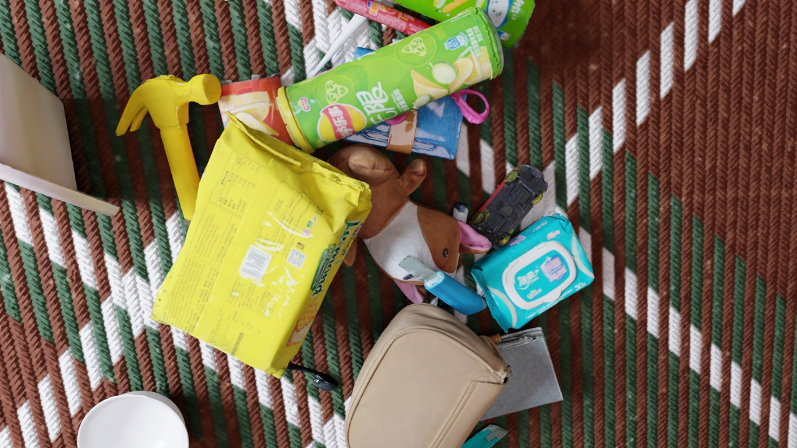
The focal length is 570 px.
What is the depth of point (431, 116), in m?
0.614
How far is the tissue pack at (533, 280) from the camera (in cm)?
68.0
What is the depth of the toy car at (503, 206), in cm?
67.0
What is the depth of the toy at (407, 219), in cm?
61.7
